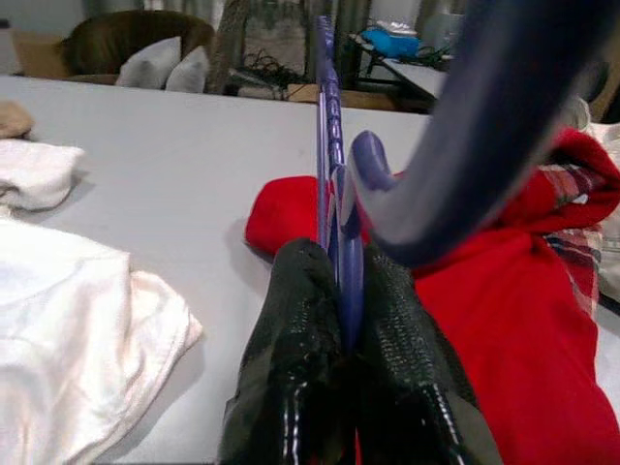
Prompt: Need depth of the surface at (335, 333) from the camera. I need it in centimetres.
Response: 6 cm.

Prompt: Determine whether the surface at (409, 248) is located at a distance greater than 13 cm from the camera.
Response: No.

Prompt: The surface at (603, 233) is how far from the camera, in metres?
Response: 0.33 m.

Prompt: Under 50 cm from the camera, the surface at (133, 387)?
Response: Yes.

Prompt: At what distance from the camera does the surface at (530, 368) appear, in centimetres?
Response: 22 cm.

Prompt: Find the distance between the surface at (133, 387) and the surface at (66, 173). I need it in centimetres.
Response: 25 cm.

